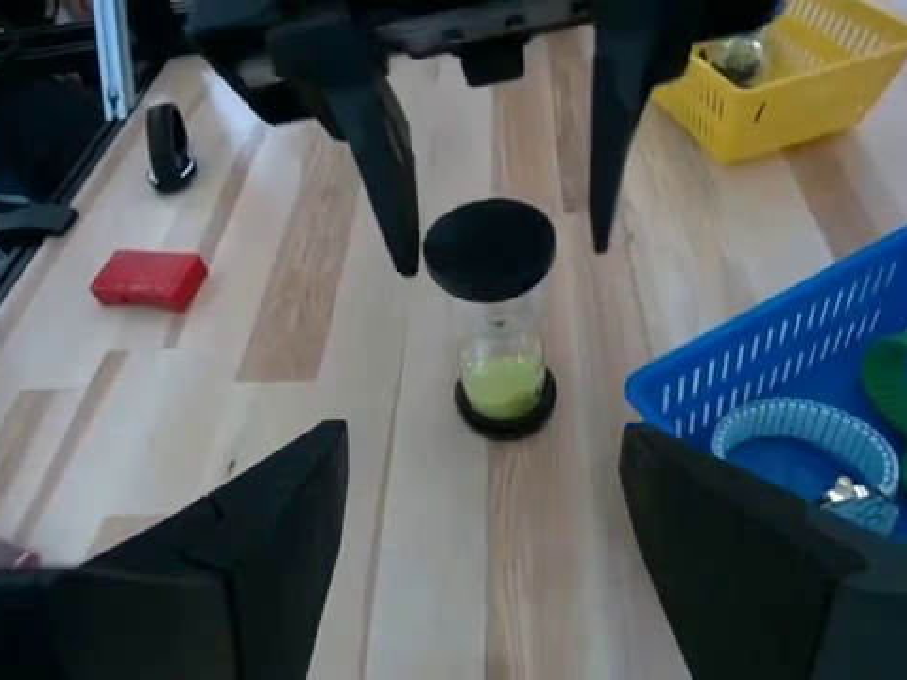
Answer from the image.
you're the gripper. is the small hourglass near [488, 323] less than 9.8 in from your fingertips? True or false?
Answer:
True.
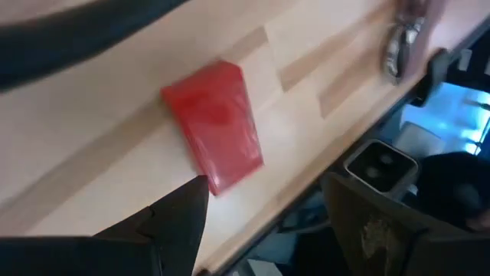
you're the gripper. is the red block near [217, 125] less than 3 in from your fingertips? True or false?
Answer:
True.
